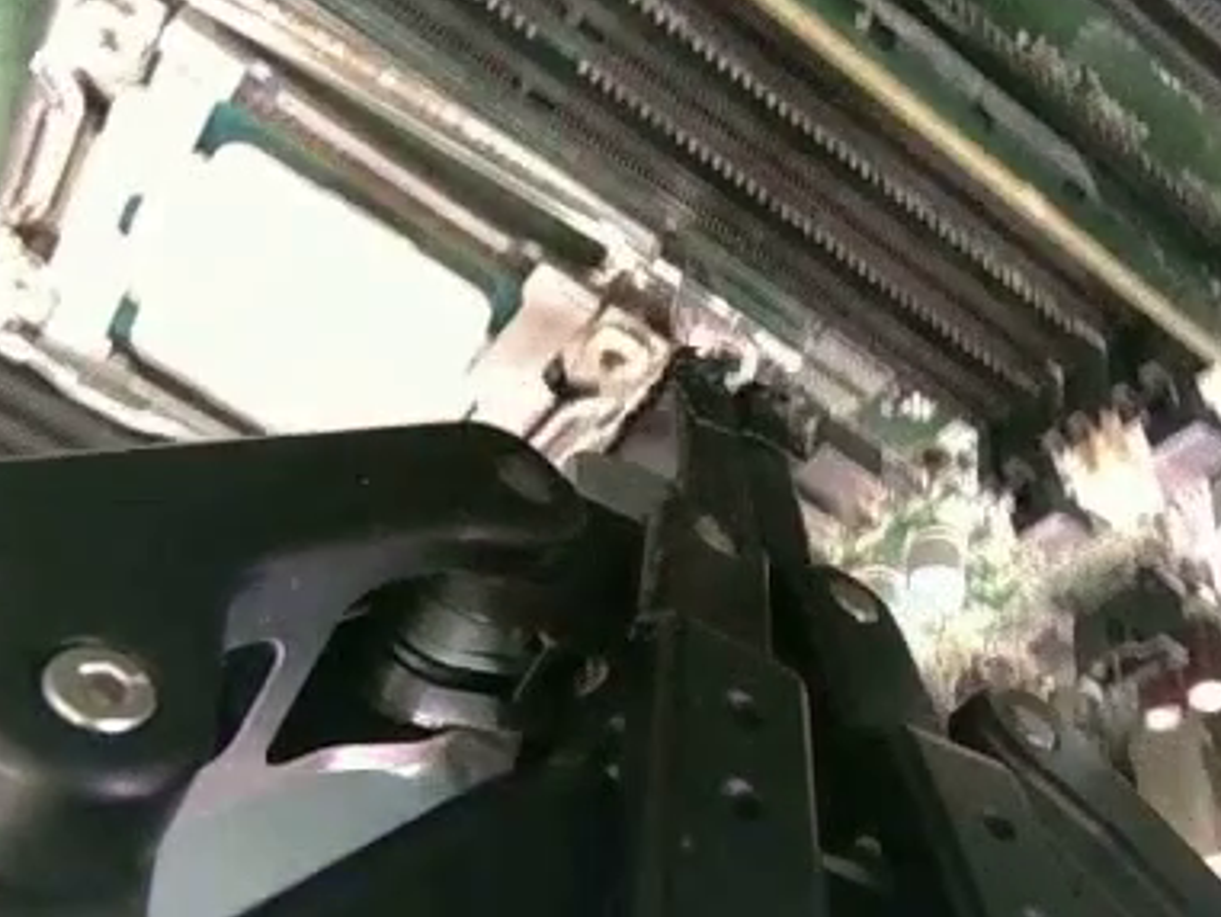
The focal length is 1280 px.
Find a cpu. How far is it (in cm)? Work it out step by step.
Pixel: (290, 274)
Edge pixels: (144, 220), (462, 407)
Apparent span = √((462 − 144)² + (407 − 220)²) = 369 px
True span ≈ 4.6 cm
Depth = focal length × true span / apparent span = 1280 × 4.6 / 369 = 16.0 cm
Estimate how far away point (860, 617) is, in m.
0.13
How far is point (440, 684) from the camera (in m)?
0.11
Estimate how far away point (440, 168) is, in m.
0.15
